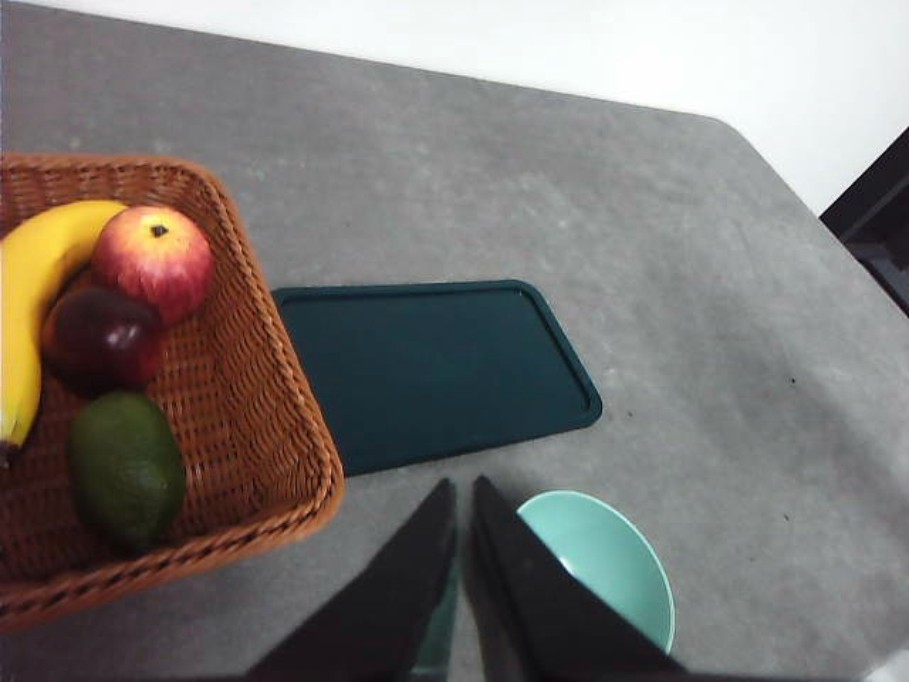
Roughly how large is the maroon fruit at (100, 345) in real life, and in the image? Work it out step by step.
Actual span ~ 6.3 cm
Opposite edges: (86, 394), (117, 291)
Span in pixels = sqrt((117 - 86)**2 + (394 - 291)**2) = 108 px
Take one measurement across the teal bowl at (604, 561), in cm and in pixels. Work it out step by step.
Actual span ~ 11.5 cm
Opposite edges: (545, 492), (675, 622)
Span in pixels = sqrt((675 - 545)**2 + (622 - 492)**2) = 184 px
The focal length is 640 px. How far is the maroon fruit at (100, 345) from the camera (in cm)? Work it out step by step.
Distance = focal length * actual span / span in pixels = 640 * 6.3 / 108 = 37.3 cm
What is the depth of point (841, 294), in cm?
91.5
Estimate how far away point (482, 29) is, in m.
0.841
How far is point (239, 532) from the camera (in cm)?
32.2
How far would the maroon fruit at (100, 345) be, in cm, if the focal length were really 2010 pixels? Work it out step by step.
Distance = focal length * actual span / span in pixels = 2010 * 6.3 / 108 = 117.2 cm
